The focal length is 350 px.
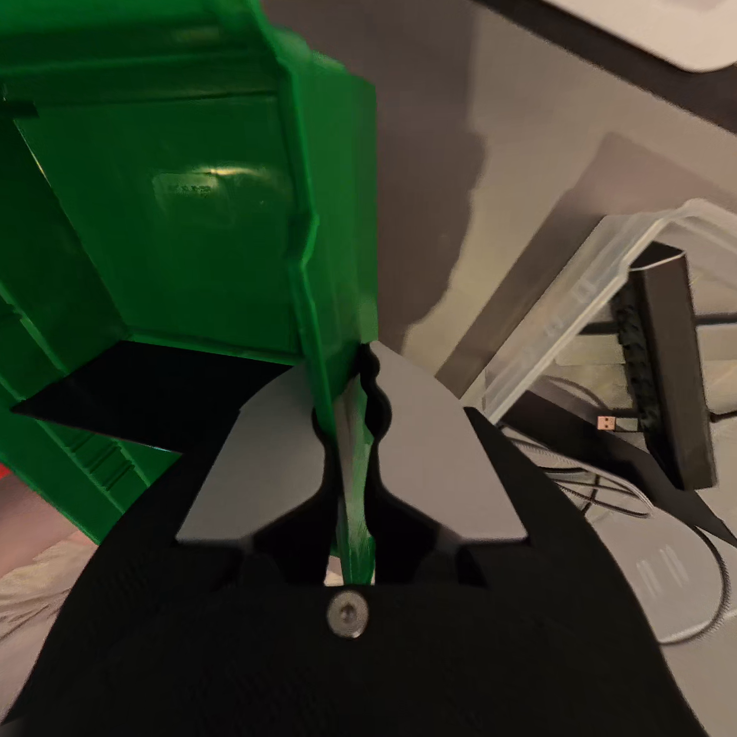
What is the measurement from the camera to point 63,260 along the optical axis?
0.639 ft

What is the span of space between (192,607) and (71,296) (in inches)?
9.00

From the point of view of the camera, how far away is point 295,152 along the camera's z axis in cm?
7.2

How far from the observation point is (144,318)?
22.1 cm

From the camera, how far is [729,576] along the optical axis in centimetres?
24.7

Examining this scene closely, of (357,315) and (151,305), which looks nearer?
(357,315)

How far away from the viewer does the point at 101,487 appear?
241mm

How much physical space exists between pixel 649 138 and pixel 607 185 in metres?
0.029

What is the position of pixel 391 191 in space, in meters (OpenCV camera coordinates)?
(0.016, -0.129, 0.256)

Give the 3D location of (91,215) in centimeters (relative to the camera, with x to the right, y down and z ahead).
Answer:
(-15.3, -8.5, 18.7)

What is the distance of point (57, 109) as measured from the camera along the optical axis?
0.512ft

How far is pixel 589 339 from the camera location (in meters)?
0.270

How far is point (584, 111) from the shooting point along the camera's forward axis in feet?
0.710

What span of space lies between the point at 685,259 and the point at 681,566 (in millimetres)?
236

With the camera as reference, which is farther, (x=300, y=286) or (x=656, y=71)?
(x=656, y=71)

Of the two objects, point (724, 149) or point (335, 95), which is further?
point (724, 149)

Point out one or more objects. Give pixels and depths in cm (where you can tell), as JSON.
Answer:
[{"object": "USB plug", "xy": [607, 423], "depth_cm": 29.7}, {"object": "clear plastic box", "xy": [537, 336]}, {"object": "black USB hub", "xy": [668, 359], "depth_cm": 21.4}]

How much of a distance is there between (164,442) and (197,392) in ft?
0.109
